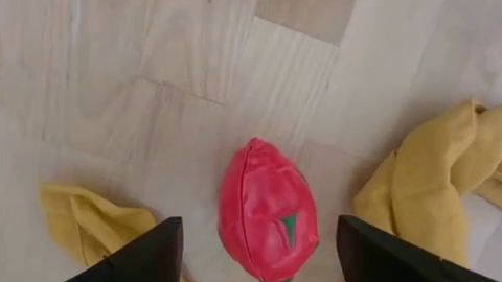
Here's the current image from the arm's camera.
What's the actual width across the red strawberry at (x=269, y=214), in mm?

55

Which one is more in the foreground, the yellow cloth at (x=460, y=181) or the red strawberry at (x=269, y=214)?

red strawberry

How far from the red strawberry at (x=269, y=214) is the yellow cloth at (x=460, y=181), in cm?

10.7

